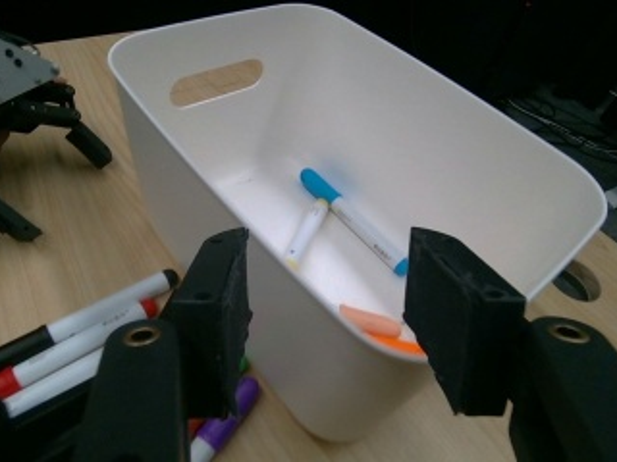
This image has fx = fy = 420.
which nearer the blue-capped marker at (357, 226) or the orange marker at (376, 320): The orange marker
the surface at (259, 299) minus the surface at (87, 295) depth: -9.5 cm
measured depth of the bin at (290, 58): 34.5 cm
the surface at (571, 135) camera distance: 181.7 cm
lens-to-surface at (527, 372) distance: 6.7 cm
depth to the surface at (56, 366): 25.1 cm
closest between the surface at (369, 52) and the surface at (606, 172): The surface at (369, 52)
